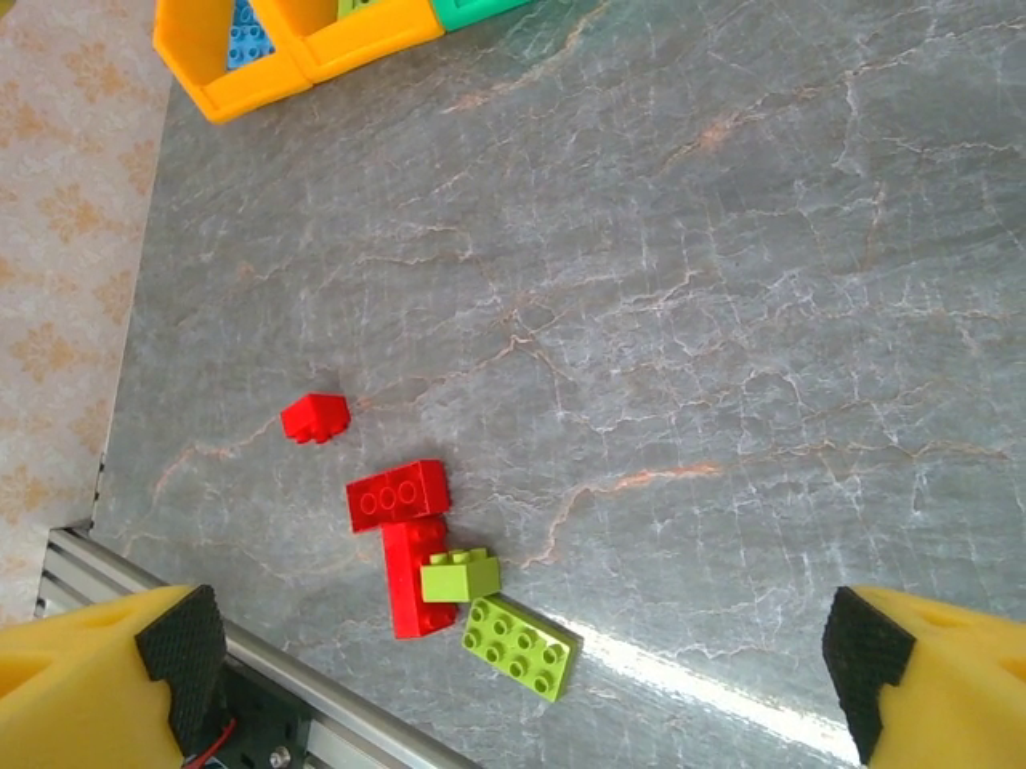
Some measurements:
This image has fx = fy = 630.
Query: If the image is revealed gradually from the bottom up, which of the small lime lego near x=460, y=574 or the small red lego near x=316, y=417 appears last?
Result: The small red lego.
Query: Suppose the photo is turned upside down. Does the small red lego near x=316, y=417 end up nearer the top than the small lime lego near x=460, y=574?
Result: No.
